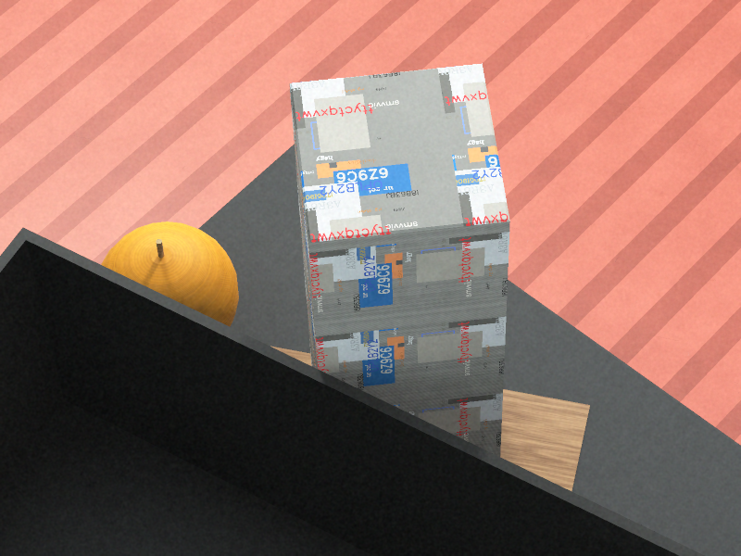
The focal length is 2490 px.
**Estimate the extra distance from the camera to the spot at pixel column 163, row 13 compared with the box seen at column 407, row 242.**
130.9 cm

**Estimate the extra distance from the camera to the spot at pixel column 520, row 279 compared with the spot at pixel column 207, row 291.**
97.7 cm

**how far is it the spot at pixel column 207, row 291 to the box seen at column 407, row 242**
18.7 cm

